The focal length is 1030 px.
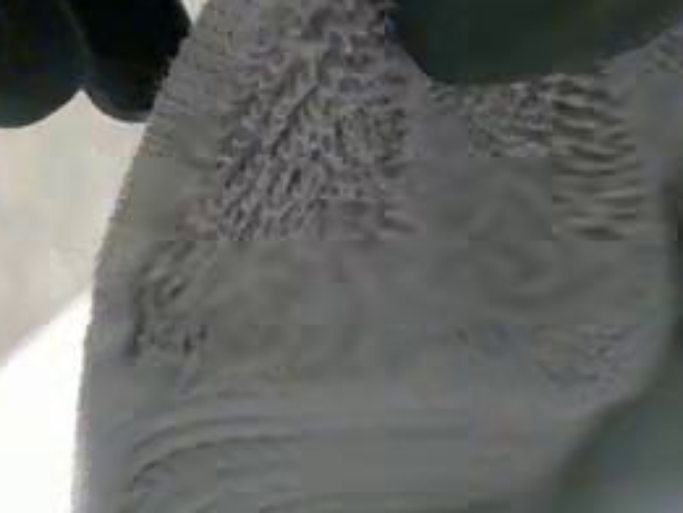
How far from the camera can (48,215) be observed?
63.3 centimetres

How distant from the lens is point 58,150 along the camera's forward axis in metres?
0.63

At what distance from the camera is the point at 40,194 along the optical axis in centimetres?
62.8

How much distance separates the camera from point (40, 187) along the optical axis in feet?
2.06

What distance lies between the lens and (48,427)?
537 millimetres

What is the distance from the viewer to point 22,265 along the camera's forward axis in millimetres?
633

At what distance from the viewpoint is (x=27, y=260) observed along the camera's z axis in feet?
2.08
